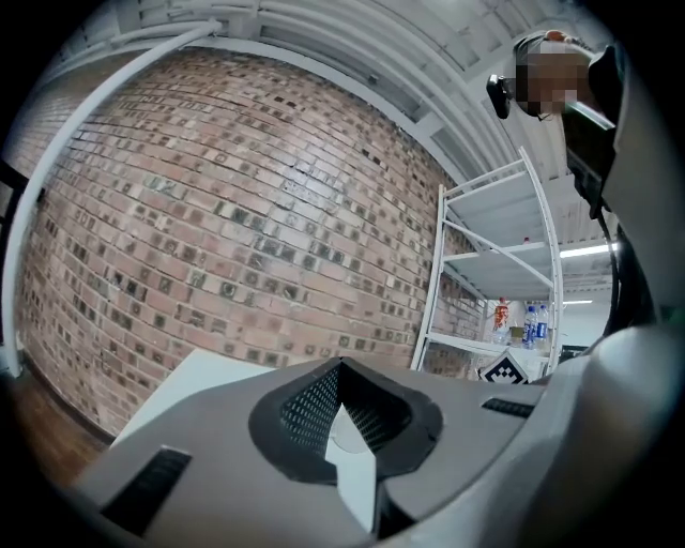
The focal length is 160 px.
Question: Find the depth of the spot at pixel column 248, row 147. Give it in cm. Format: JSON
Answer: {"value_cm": 51.8}

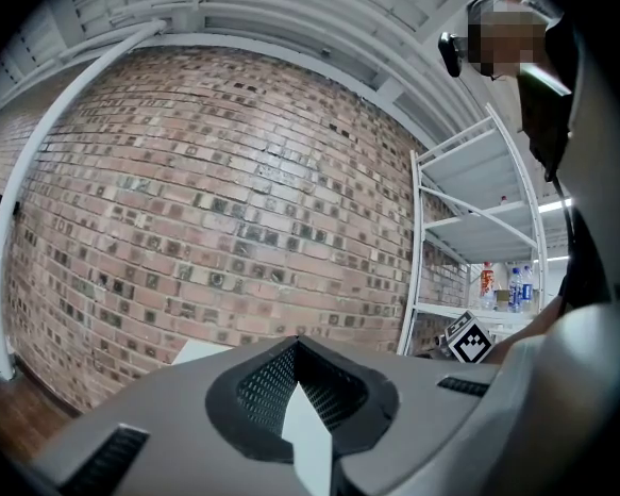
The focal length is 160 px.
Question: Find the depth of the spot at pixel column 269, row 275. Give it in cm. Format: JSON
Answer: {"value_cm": 52.1}

